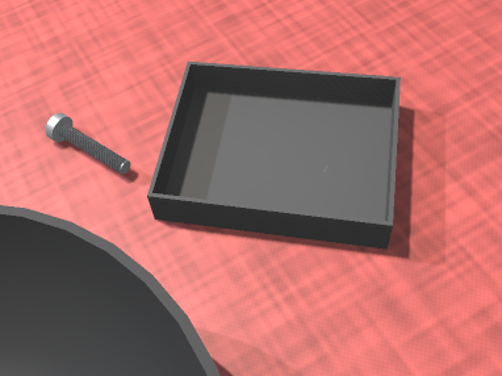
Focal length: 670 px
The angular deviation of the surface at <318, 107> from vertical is 90 degrees.
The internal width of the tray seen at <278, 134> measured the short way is 62 mm.
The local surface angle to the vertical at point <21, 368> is 60 degrees.
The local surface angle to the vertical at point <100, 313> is 41 degrees.
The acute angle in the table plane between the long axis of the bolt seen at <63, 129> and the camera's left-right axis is 35 degrees.
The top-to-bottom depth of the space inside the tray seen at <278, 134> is 15 mm.
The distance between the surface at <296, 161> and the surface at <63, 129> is 93 mm.
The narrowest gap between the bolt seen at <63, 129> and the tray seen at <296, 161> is 14 mm.
